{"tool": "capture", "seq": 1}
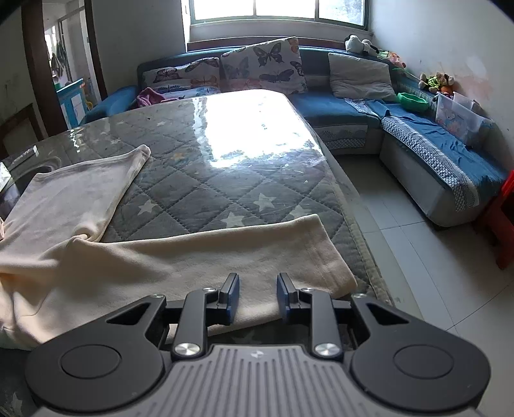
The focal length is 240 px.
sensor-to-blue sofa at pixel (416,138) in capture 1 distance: 1.100 m
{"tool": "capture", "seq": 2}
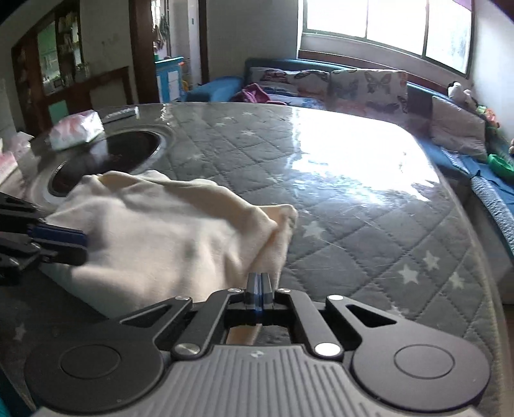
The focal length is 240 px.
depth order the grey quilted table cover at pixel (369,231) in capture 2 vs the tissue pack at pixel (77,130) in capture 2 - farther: the tissue pack
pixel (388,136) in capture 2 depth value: 0.437 m
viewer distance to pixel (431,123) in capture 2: 1.441 m
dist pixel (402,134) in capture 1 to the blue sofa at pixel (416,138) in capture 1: 0.108 m
